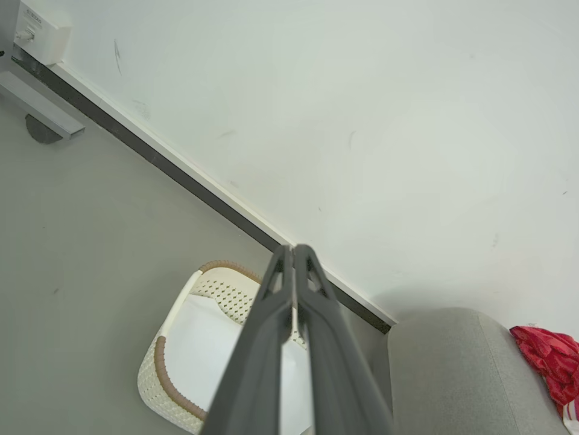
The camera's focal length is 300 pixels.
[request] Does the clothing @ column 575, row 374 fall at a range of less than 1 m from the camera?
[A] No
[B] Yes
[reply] B
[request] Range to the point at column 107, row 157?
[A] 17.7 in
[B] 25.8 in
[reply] B
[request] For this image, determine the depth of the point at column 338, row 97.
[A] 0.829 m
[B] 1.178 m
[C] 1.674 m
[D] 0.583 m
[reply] D
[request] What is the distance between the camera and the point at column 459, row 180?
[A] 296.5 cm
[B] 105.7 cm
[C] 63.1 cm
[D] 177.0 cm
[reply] C
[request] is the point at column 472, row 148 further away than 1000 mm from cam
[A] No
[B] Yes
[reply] A
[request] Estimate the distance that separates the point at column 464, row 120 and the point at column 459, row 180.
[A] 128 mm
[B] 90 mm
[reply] A
